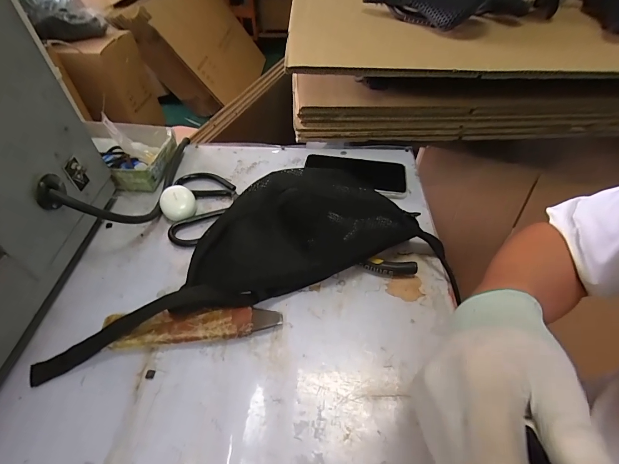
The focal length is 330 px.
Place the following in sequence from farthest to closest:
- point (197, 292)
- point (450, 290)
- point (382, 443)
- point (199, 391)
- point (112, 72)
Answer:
point (112, 72), point (450, 290), point (197, 292), point (199, 391), point (382, 443)

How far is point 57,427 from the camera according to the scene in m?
0.297

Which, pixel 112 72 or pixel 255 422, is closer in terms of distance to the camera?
pixel 255 422

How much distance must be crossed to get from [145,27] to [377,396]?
206.9 cm

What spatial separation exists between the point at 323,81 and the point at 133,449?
54.8 cm

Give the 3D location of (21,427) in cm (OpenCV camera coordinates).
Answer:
(-26.3, 17.8, 29.7)

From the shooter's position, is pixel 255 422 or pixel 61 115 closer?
pixel 255 422

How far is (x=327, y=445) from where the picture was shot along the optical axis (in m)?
0.288

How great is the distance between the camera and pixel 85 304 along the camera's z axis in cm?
37.7

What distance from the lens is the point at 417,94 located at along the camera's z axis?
0.532 meters

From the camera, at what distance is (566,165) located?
804 mm

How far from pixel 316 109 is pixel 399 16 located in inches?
10.72

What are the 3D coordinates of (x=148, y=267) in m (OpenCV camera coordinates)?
(-0.205, 0.045, 0.413)

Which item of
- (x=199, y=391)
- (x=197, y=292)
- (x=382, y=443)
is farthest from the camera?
(x=197, y=292)

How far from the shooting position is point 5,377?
12.74 inches

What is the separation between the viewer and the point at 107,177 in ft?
1.517

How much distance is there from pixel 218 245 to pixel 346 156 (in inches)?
11.80

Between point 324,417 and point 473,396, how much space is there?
173 mm

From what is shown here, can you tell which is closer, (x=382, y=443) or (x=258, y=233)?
(x=382, y=443)

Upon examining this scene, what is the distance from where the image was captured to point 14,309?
334 mm

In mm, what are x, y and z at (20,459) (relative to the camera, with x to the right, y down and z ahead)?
(-250, 197, 282)

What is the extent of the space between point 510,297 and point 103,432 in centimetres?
36.4

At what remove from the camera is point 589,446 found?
0.478 feet
